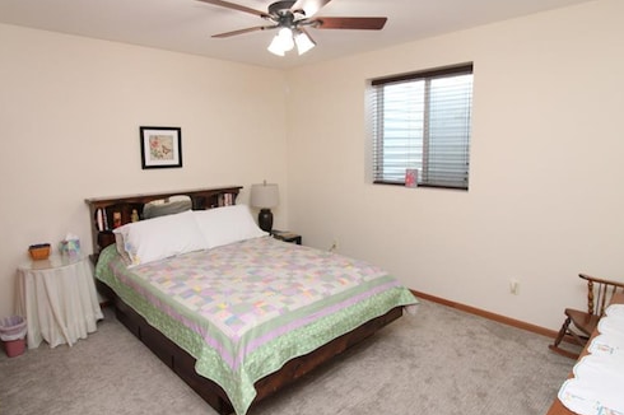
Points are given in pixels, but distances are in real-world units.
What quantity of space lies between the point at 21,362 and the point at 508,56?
170 inches

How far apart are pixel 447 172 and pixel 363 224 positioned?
1.04m

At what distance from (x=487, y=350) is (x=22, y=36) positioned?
168 inches

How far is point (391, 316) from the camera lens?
9.76 ft

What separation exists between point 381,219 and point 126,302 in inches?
102

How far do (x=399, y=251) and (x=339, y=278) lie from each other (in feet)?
4.90

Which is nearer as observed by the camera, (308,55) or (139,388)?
(139,388)

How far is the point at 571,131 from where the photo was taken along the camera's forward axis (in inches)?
115

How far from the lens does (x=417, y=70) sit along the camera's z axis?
3678 millimetres

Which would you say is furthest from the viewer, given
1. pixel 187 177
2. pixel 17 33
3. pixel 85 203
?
pixel 187 177

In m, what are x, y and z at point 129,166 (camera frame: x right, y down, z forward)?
(-1.75, -0.40, 3.53)

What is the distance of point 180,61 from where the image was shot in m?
3.79

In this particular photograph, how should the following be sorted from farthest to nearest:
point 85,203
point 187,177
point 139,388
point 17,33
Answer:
point 187,177 → point 85,203 → point 17,33 → point 139,388

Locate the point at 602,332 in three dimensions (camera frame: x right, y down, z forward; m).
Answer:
(1.22, 0.53, 1.73)

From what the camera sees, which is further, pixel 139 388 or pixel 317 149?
pixel 317 149

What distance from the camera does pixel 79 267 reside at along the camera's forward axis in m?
2.88

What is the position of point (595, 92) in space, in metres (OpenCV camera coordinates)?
(1.96, -0.80, 2.81)

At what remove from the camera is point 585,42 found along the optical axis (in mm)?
2799

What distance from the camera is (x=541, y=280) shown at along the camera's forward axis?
3.19m

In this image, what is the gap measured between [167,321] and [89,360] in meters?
0.80

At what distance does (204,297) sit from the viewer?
2374 mm

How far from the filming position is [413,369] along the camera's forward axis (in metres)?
2.67

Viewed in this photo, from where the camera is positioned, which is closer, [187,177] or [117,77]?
[117,77]
